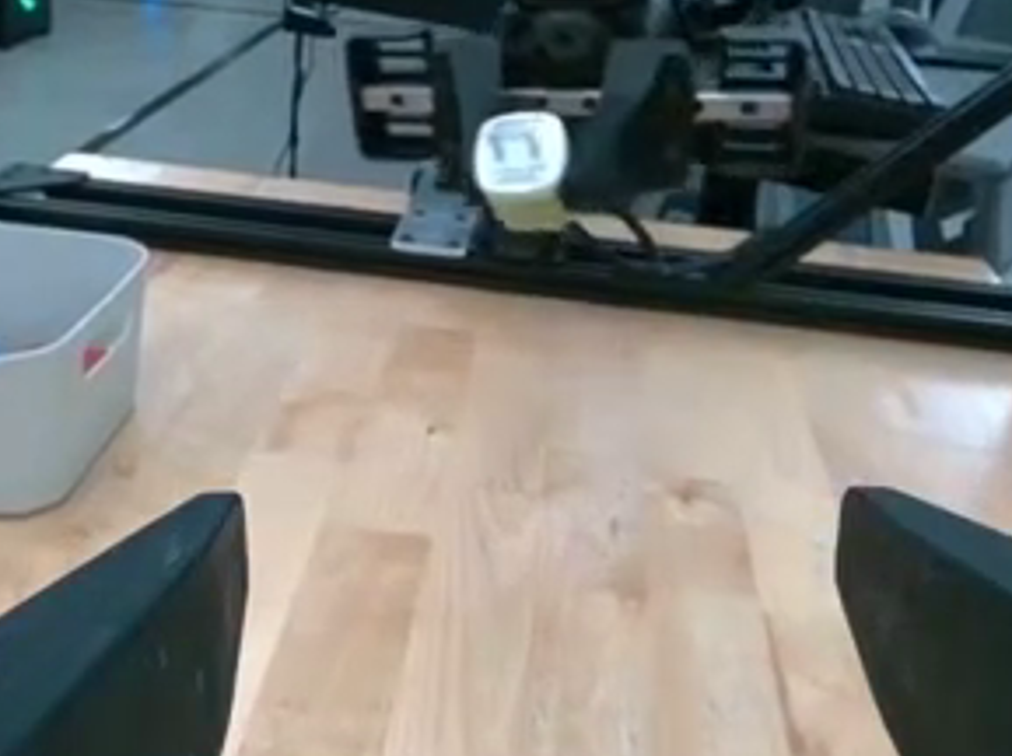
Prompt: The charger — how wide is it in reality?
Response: The charger is approximately 1.2 inches in width.

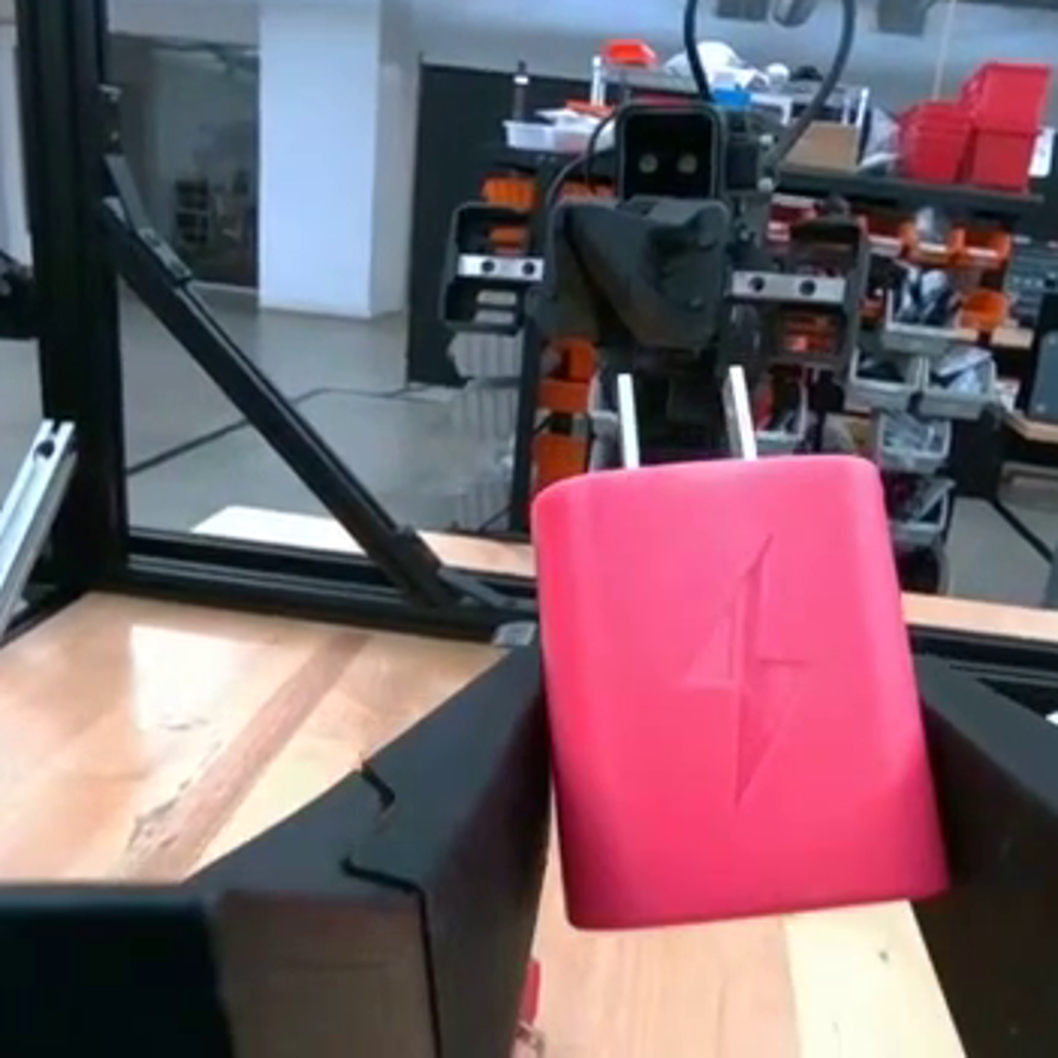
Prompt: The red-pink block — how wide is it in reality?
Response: The red-pink block is approximately 1.3 inches in width.

